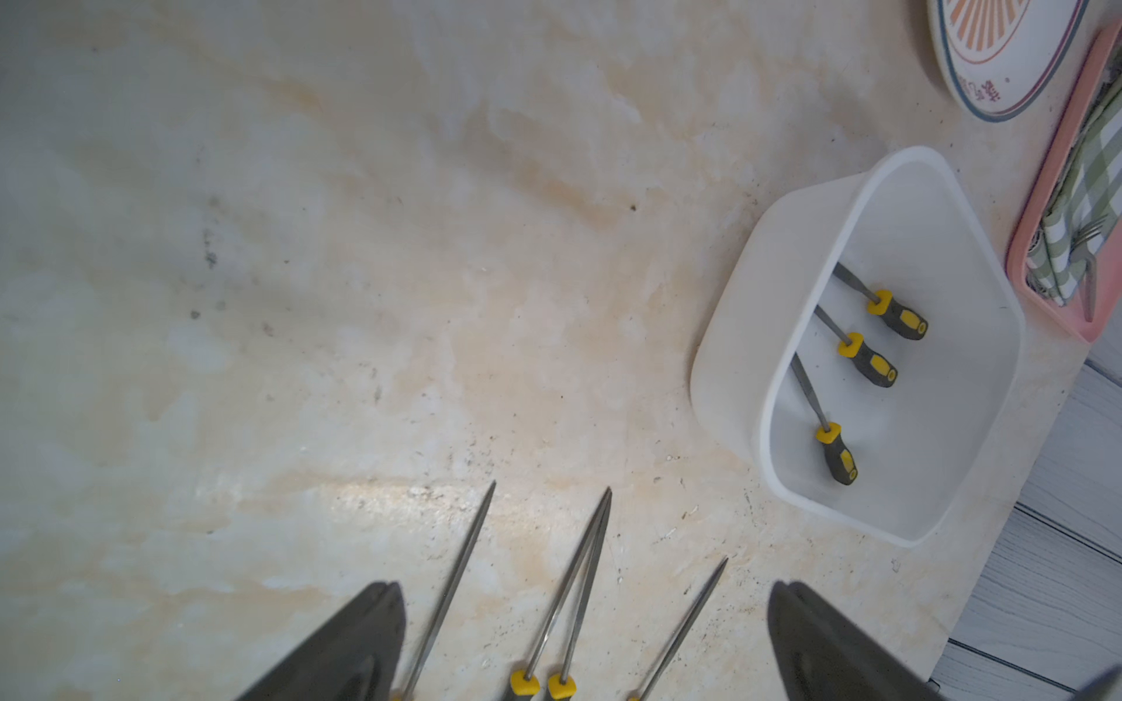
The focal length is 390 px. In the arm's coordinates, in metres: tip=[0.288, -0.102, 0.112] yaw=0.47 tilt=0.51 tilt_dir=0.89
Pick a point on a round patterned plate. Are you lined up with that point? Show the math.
Round patterned plate: at (1003, 42)
Where the gripper would land: (471, 428)
Offset right in the picture ≈ 0.358 m
Offset up in the picture ≈ 0.199 m
Picture right, in the arm's axes = (cos(yaw), sin(yaw)) = (cos(0.47), sin(0.47)) = (0.892, 0.453)
Picture up, in the arm's axes = (-sin(yaw), cos(yaw)) = (-0.453, 0.892)
Move = offset right × picture right + offset up × picture up = 0.358 × (0.892, 0.453) + 0.199 × (-0.453, 0.892) = (0.229, 0.340) m
Goal = tip + move = (0.288, -0.102) + (0.229, 0.340) = (0.517, 0.238) m
Length of the move = √(0.229² + 0.340²) = 0.410 m
Lined up (within 0.02 m)? 0.410 ≥ 0.02, so no
